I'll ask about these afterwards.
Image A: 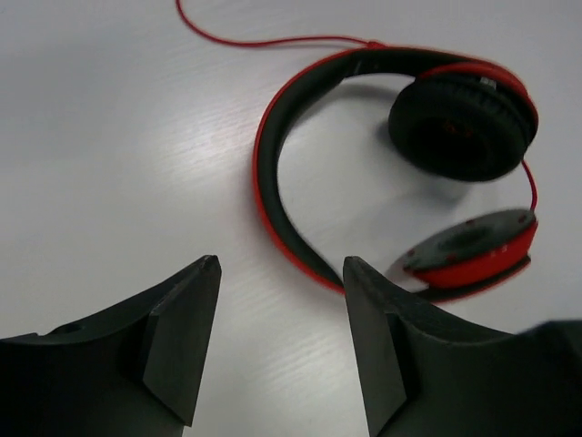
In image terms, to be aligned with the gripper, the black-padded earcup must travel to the left.
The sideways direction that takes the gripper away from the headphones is left.
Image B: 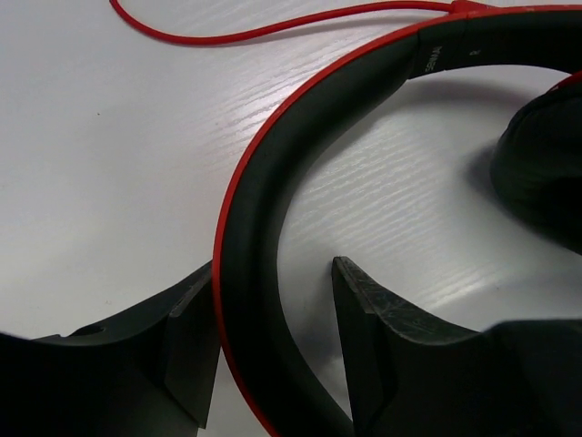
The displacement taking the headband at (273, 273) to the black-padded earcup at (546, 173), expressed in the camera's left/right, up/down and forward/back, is 8.4 cm right, 3.4 cm up and 3.0 cm back.
